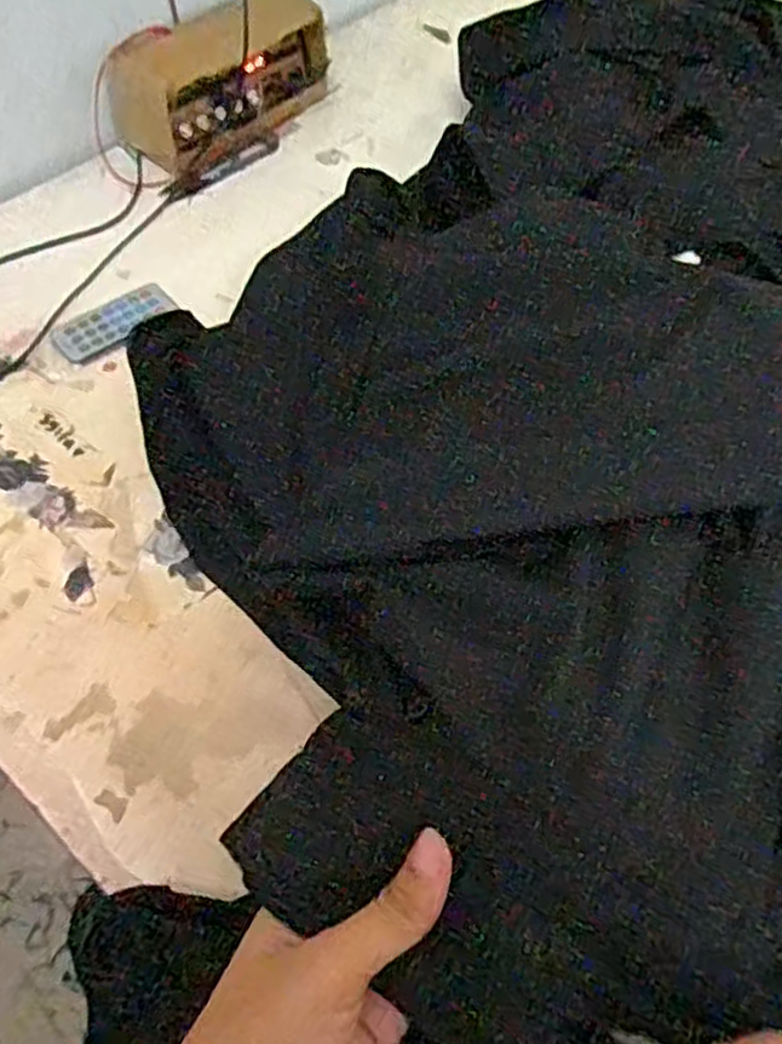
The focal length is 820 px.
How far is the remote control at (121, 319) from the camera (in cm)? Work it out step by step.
Edge pixels: (56, 351), (169, 295)
Physical size across the view ≈ 9.0 cm
Size in the image = √((169 - 56)² + (351 - 295)²) = 126 px
Depth = focal length · physical size / size in the image = 820 · 9.0 / 126 = 58.6 cm
